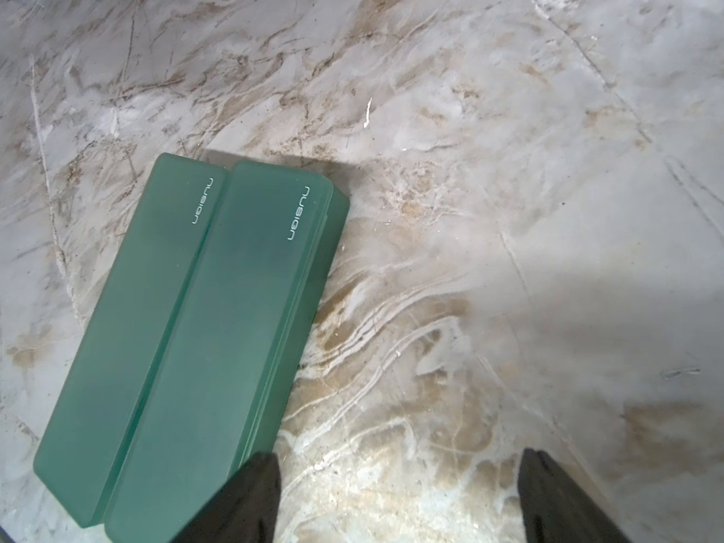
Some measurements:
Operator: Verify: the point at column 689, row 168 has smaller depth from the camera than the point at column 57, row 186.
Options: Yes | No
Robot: Yes
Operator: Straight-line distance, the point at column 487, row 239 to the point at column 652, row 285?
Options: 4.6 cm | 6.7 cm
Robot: 6.7 cm
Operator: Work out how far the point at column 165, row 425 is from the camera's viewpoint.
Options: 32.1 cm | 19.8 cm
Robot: 19.8 cm
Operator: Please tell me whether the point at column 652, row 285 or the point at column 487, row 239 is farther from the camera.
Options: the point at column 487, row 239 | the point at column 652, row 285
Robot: the point at column 487, row 239
